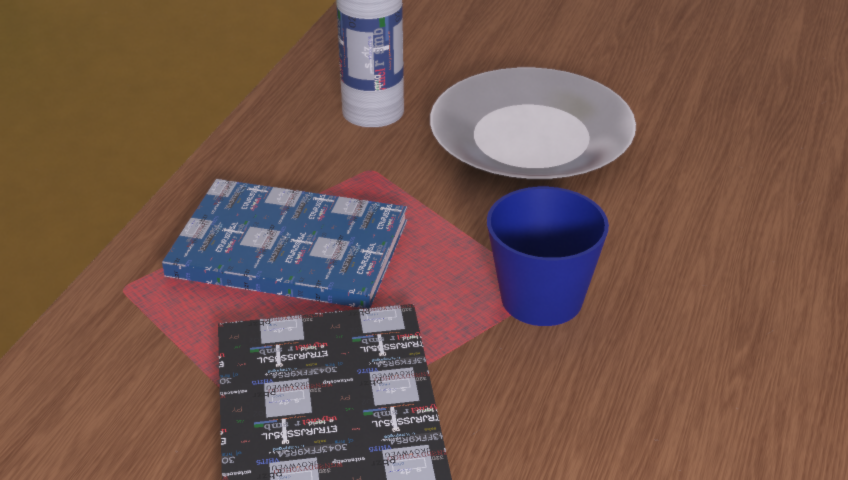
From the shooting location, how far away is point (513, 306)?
946 mm

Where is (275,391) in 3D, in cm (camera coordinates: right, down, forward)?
(-10.5, 10.7, 87.2)

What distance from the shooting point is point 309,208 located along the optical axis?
104.4cm

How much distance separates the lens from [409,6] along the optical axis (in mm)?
1364

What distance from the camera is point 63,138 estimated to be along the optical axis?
2.79 metres

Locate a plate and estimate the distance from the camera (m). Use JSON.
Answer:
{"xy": [532, 123], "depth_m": 1.168}

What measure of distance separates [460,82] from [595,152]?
0.16 m

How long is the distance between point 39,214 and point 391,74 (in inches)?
63.71

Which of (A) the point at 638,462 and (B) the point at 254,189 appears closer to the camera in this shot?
(A) the point at 638,462

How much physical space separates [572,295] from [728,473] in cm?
17.8

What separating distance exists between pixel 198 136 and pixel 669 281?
1.96 meters

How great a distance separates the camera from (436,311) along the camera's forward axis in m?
0.96

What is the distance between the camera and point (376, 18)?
110.1cm

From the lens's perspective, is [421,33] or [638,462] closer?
[638,462]

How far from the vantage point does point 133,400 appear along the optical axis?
88.8cm

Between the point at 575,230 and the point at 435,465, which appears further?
the point at 575,230

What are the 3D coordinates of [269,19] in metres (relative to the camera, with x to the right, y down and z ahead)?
(-0.406, -0.579, 3.229)

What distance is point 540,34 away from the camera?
4.306 ft
